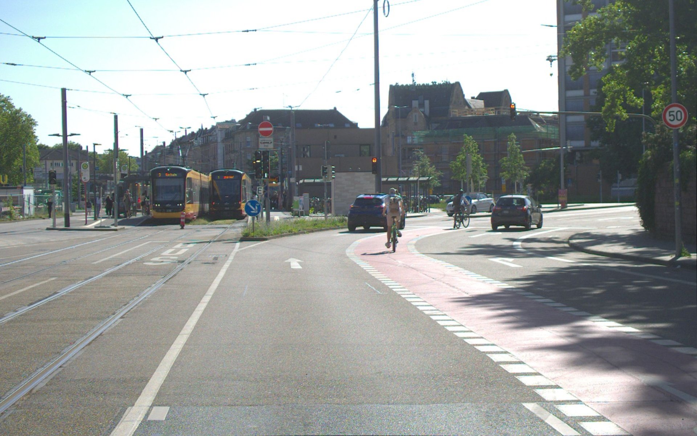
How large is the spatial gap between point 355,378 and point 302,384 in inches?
21.9

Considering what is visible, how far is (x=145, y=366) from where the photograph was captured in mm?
11446

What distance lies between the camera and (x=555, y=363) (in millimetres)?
11365

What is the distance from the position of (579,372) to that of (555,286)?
10721 mm

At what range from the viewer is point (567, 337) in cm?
1392

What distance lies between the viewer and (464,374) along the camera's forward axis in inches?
427

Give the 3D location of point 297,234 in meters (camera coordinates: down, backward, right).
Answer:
(0.79, -47.04, -1.85)

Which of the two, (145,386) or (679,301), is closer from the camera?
(145,386)

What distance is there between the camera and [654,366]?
11.3 meters

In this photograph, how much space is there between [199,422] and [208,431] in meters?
0.38

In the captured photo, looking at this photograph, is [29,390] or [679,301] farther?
[679,301]

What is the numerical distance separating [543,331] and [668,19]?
2226 cm

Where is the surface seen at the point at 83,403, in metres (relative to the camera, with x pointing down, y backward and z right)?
(1.43, -9.42, -1.99)

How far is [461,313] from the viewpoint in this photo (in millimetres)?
16853

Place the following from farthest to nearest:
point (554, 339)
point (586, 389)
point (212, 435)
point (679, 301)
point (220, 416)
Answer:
point (679, 301) > point (554, 339) > point (586, 389) > point (220, 416) > point (212, 435)

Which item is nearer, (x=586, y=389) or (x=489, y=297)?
(x=586, y=389)

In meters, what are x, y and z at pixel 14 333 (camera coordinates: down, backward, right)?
(1.39, -14.54, -3.88)

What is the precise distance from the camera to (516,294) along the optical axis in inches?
783

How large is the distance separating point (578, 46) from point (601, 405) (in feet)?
163

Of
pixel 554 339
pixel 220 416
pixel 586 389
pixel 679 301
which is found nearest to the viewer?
pixel 220 416

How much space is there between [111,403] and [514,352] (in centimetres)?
450

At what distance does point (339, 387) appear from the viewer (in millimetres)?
10142

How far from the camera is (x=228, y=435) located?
8.10m
